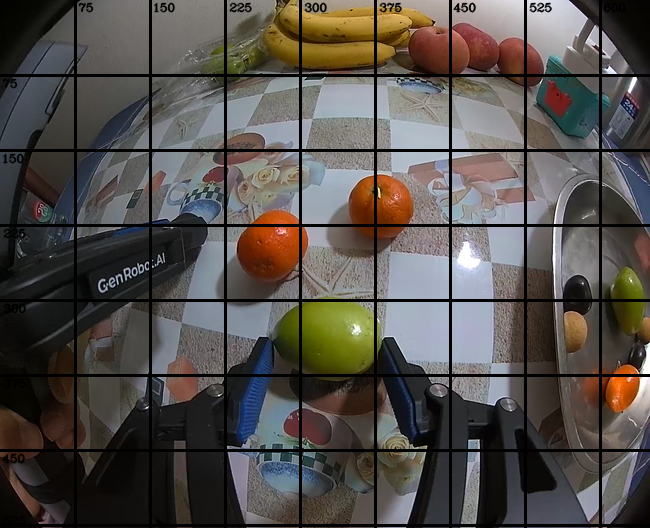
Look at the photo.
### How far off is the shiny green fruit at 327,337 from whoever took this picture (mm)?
99 millimetres.

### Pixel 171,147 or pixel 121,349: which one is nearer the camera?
Pixel 121,349.

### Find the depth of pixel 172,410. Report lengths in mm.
64 millimetres.

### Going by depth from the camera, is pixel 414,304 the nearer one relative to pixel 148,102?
Yes.

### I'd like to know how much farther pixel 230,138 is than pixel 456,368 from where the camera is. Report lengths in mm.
83 millimetres.

